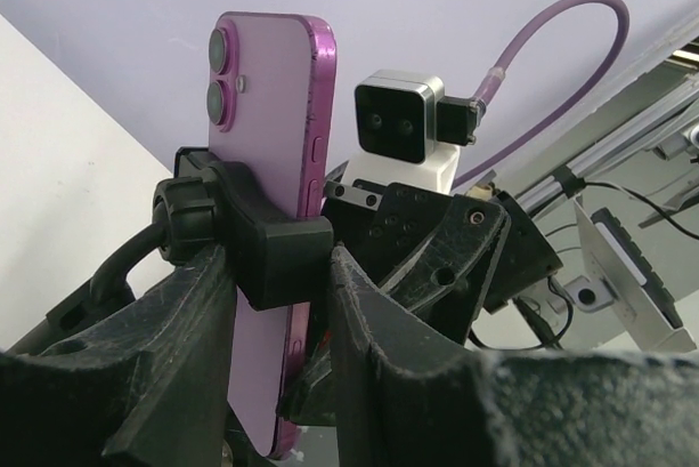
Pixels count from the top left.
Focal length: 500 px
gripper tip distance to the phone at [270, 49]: 59 millimetres
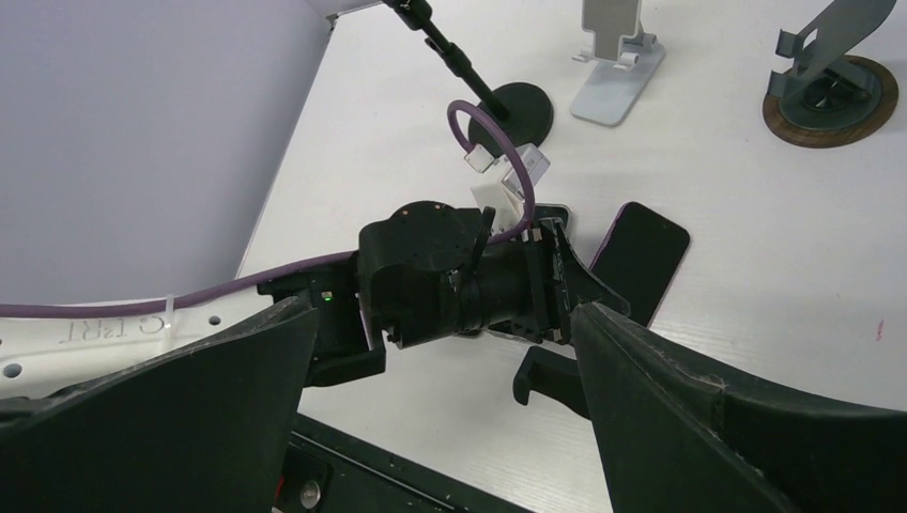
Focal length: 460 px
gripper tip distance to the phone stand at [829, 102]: 446 millimetres
